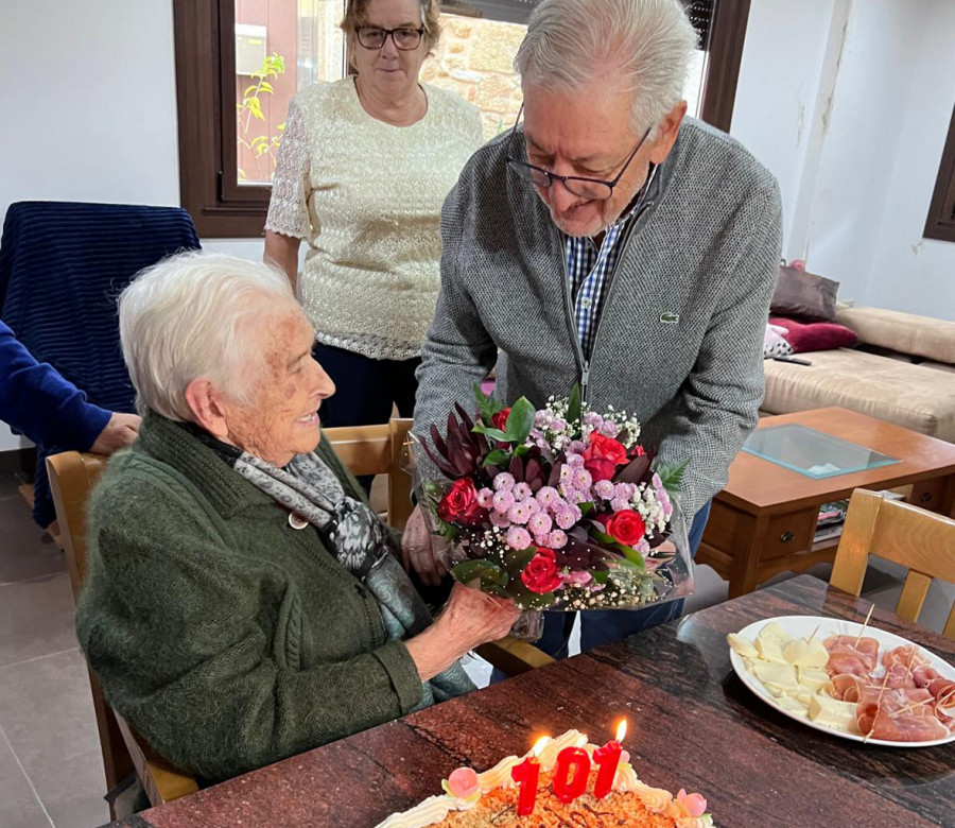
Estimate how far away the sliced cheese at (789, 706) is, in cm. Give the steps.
Opposite edges: (776, 697), (806, 714)
Real size ≈ 4.5 cm
Apparent size = sqrt((806 - 776)^2 + (714 - 697)^2) = 34 px
Focal length ≈ 880 px
Depth = focal length * real size / apparent size = 880 * 4.5 / 34 = 116.5 cm
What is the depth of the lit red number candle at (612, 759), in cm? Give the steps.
Opposite edges: (621, 719), (600, 799)
Real size ≈ 8.8 cm
Apparent size = sqrt((621 - 600)^2 + (799 - 719)^2) = 83 px
Depth = focal length * real size / apparent size = 880 * 8.8 / 83 = 93.3 cm
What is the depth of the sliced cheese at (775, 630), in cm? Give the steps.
Opposite edges: (759, 631), (789, 638)
Real size ≈ 4.6 cm
Apparent size = sqrt((789 - 759)^2 + (638 - 631)^2) = 31 px
Depth = focal length * real size / apparent size = 880 * 4.6 / 31 = 130.6 cm
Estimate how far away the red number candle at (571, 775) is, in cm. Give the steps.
Opposite edges: (578, 746), (565, 803)
Real size ≈ 6.3 cm
Apparent size = sqrt((578 - 565)^2 + (803 - 746)^2) = 58 px
Depth = focal length * real size / apparent size = 880 * 6.3 / 58 = 95.6 cm
